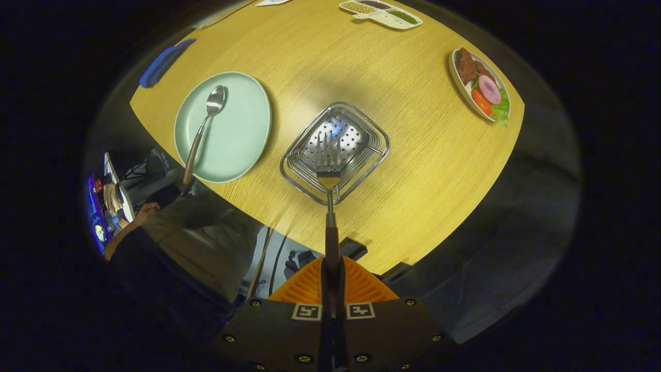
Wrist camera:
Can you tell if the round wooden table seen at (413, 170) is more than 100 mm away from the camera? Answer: yep
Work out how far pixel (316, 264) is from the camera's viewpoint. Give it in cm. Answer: 12.4 cm
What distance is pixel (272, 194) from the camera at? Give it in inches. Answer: 11.2 in
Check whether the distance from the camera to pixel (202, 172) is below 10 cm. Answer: nope
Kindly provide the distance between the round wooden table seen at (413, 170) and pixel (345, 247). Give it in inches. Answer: 8.4 in
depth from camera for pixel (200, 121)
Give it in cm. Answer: 20.6 cm
